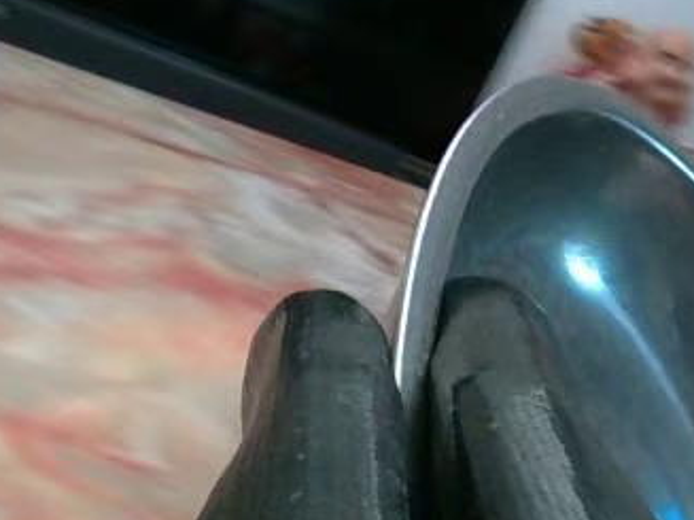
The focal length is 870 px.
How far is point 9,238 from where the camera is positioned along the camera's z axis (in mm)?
460

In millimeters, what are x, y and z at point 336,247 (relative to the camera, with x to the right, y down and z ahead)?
(-8, -9, 662)

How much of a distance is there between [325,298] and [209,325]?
38.5cm

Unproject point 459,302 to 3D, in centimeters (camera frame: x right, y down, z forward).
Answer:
(1.2, 0.5, 9.4)

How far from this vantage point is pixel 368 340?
8.0 centimetres

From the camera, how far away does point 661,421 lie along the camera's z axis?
197 mm

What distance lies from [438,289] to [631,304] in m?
0.112

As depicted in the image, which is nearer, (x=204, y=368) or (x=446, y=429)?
(x=446, y=429)

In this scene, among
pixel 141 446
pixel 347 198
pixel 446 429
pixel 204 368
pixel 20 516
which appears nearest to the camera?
pixel 446 429

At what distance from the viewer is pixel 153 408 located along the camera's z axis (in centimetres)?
37.8

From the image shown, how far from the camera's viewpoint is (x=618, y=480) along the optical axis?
0.064 metres

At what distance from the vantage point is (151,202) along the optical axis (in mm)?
590

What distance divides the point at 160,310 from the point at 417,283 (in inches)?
14.99

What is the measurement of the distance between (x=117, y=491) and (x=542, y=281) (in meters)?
0.211

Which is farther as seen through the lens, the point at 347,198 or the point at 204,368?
the point at 347,198

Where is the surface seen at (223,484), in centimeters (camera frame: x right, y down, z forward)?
(-1.0, 1.8, 6.7)

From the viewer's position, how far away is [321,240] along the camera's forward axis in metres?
0.658

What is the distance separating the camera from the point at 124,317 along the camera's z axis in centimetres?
43.6

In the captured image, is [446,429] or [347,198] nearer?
[446,429]

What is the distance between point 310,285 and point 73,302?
0.601 ft

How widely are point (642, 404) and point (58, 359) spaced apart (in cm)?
27.1

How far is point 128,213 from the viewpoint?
0.558m

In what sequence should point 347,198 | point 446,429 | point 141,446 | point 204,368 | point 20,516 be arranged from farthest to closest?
point 347,198 > point 204,368 > point 141,446 > point 20,516 > point 446,429
